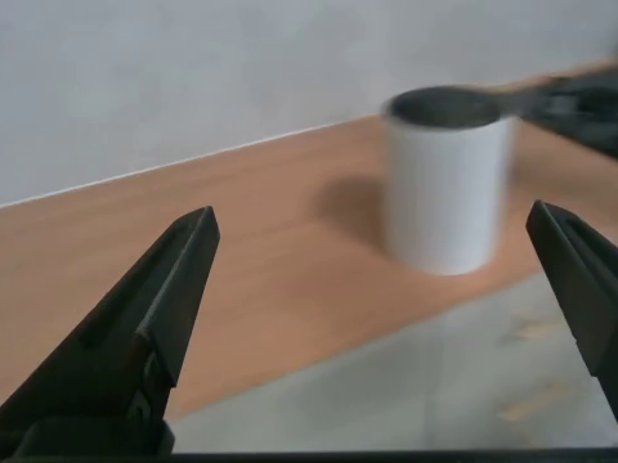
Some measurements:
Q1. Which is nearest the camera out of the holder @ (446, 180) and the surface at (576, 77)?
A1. the holder @ (446, 180)

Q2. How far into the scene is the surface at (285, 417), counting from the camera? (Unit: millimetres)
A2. about 528 mm

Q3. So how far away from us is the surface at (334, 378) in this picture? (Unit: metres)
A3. about 0.519 m

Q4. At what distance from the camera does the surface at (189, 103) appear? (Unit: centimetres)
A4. about 87.0 cm

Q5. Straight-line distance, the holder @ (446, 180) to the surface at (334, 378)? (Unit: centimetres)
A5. about 27.8 cm

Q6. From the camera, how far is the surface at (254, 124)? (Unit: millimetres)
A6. about 941 mm

